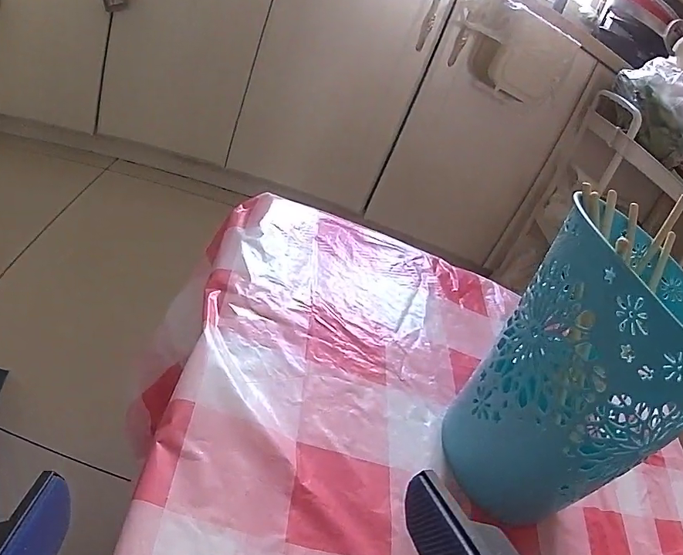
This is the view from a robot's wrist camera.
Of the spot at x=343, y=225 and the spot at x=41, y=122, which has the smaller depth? spot at x=343, y=225
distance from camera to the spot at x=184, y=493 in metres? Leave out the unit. 0.180
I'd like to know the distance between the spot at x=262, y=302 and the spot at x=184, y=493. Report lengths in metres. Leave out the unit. 0.137
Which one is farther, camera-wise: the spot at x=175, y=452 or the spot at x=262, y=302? spot at x=262, y=302
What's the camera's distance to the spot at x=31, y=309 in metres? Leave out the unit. 0.712
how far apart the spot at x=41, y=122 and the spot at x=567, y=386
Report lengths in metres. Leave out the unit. 1.366
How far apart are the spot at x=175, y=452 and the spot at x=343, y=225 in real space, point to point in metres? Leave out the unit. 0.260
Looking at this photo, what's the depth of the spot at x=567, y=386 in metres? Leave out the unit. 0.196
